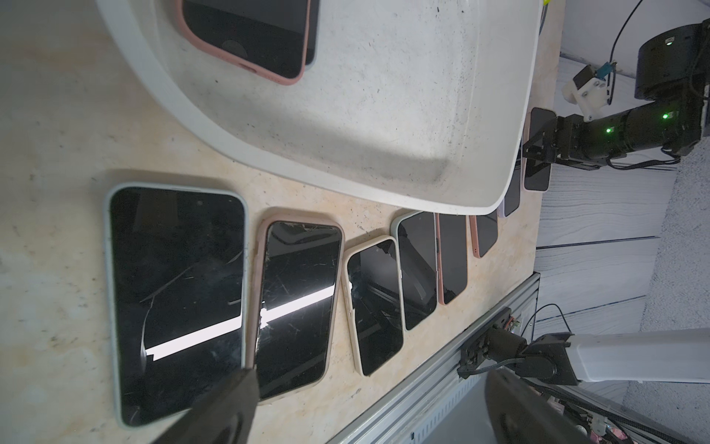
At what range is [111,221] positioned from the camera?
13.9cm

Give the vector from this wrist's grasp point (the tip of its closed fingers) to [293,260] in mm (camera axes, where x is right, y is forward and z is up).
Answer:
(-59, 117, 28)

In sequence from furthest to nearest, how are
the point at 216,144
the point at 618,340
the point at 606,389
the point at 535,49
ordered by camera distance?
1. the point at 606,389
2. the point at 618,340
3. the point at 535,49
4. the point at 216,144

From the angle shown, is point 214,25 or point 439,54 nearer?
point 214,25

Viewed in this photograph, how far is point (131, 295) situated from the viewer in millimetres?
149

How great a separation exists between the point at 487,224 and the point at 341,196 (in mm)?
306

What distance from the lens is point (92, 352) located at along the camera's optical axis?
0.485ft

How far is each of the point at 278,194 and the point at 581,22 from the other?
0.727 meters

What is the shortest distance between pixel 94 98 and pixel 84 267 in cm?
8.6

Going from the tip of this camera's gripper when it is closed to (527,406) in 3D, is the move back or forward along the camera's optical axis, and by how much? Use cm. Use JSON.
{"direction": "back", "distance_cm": 2.8}

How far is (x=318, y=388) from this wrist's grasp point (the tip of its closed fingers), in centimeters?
19.9

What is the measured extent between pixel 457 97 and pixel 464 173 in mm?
94

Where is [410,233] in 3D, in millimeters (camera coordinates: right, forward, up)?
(59, 304, 0)

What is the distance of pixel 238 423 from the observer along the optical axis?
8.3cm

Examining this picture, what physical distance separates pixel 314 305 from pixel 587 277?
0.714 metres

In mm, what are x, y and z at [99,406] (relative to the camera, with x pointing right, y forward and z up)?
(-163, 153, -100)

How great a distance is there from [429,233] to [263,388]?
9.54 inches

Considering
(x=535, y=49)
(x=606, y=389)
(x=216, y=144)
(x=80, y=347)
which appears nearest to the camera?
(x=216, y=144)

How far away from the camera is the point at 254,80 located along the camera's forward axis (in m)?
0.174

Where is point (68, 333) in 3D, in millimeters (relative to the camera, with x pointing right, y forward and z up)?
(-166, 140, -52)

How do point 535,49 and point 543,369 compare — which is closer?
point 535,49

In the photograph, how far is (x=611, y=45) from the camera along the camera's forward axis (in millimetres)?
504

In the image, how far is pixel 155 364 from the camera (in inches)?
6.41

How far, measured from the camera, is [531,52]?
0.271m

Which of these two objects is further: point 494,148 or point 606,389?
point 606,389

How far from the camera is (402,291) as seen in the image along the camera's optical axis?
311 millimetres

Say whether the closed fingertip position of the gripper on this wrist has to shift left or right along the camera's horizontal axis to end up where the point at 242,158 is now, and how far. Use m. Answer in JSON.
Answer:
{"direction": "left", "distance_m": 0.054}
